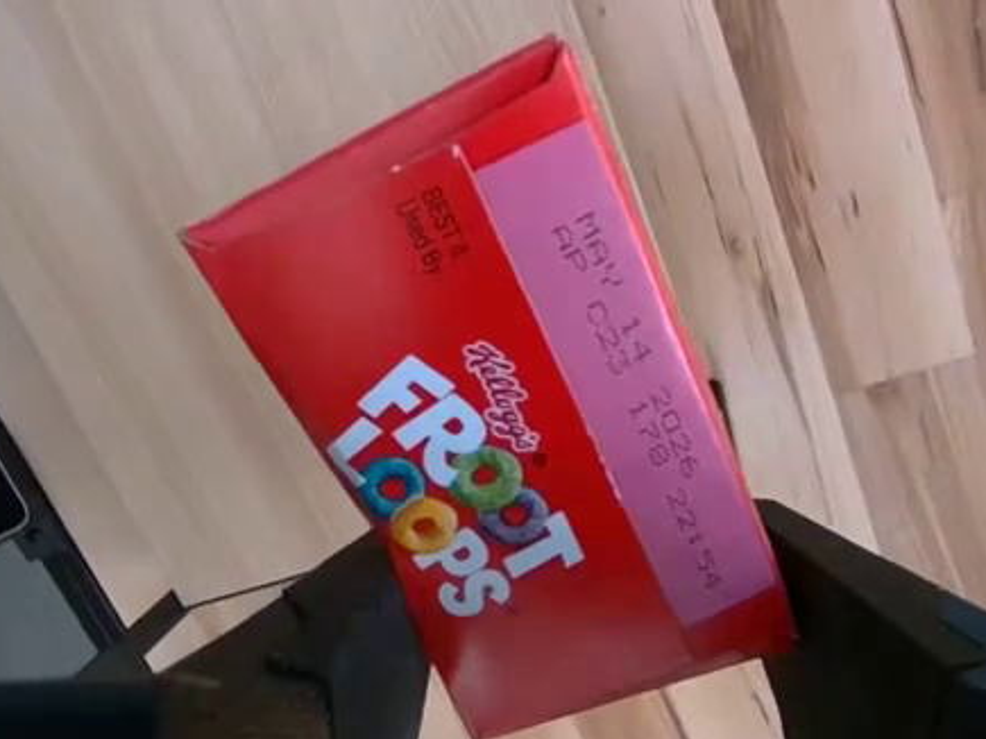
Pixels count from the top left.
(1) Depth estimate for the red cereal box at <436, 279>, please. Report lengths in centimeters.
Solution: Maybe 7.2 centimeters.
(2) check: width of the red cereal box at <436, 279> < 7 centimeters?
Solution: Yes.
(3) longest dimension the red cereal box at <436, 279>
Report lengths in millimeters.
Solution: 68 millimeters, roughly.
